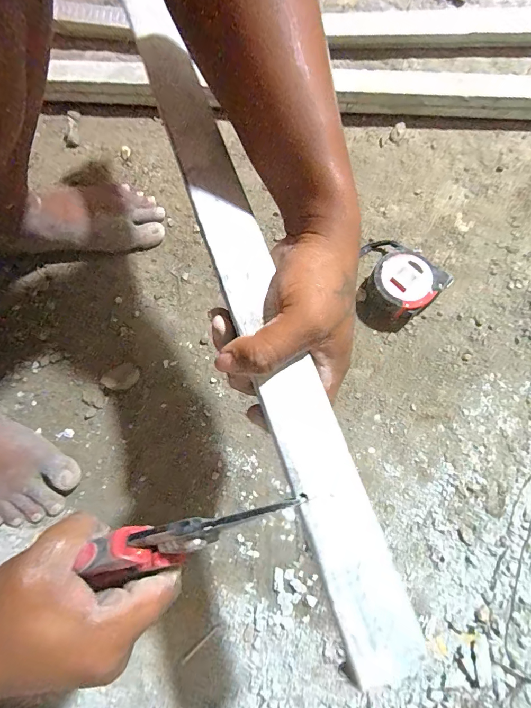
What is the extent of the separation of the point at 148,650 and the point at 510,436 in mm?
442

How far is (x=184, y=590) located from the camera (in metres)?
0.386

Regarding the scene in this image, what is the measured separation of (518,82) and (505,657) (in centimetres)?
66.0

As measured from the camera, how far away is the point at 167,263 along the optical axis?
1.564 ft

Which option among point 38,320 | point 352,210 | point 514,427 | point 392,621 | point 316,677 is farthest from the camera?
point 38,320

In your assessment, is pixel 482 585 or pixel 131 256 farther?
pixel 131 256

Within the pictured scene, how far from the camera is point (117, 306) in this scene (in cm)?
46.5

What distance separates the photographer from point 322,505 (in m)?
0.180

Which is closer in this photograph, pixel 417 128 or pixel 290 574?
pixel 290 574

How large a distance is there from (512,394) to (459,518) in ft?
0.501

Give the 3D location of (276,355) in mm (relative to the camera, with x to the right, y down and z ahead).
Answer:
(5, 0, 181)

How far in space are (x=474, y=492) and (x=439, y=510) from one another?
4.3 centimetres

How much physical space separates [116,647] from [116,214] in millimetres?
446

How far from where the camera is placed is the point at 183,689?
1.194ft

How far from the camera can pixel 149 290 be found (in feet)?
1.534

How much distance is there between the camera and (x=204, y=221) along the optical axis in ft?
0.747

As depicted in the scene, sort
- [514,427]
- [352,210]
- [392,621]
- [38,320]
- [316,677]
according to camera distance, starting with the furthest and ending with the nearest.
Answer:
[38,320] → [514,427] → [316,677] → [352,210] → [392,621]

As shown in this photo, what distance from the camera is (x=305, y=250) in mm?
193

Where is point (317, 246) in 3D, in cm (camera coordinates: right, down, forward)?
(2.8, -5.9, 19.5)

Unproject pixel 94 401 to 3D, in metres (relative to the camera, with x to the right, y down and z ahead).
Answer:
(-0.203, 0.054, 0.436)

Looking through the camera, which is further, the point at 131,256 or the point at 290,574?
the point at 131,256

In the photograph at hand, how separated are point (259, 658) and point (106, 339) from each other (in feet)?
1.253

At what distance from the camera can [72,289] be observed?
18.75 inches
